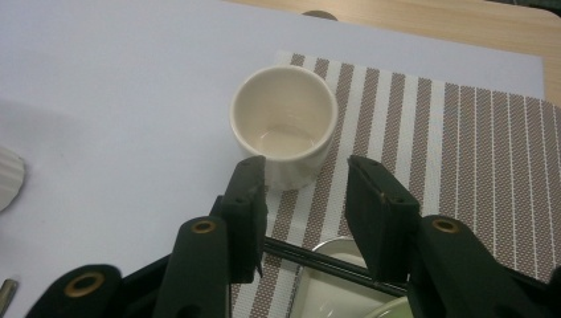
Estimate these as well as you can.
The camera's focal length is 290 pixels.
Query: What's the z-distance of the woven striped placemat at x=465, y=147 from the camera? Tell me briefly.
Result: 8.8 inches, roughly.
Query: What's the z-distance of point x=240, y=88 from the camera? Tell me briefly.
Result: 6.7 inches, roughly.
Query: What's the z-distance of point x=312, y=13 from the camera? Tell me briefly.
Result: 11.9 inches, roughly.
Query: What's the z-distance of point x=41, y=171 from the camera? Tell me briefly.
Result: 9.1 inches, roughly.
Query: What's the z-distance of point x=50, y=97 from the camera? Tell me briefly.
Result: 10.2 inches, roughly.
